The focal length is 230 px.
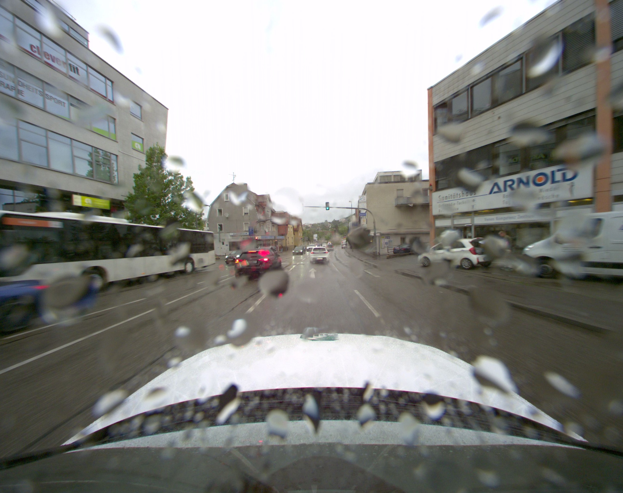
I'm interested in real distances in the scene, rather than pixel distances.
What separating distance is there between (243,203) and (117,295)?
37.2 meters

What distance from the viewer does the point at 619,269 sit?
6.92 meters

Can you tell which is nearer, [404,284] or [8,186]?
[404,284]

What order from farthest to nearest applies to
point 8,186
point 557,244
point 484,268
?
point 8,186
point 484,268
point 557,244

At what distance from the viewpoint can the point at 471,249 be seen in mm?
11067

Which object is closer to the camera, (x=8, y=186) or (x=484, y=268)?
(x=484, y=268)

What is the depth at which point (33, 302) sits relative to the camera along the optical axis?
4994 mm

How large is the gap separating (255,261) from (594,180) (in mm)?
14281

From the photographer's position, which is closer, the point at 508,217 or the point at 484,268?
the point at 484,268

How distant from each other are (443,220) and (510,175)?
4.24 meters

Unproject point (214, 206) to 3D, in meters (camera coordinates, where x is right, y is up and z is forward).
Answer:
(-19.26, 7.35, 44.55)

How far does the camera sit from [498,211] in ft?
49.5

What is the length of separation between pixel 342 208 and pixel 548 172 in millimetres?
20186

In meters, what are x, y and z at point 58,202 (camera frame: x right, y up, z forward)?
(-21.58, 3.52, 19.51)

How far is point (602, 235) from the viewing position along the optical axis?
719 centimetres

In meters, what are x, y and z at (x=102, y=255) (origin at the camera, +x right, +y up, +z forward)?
(-8.79, -0.43, 9.61)

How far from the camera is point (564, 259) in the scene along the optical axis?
793 cm

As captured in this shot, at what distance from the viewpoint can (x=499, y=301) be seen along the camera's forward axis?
19.4 ft

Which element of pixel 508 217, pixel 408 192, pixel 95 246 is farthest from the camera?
pixel 408 192

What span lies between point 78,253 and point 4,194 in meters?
15.9

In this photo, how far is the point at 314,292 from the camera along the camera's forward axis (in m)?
7.62

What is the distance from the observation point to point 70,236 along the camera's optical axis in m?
8.28

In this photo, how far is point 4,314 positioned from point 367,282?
31.2 ft
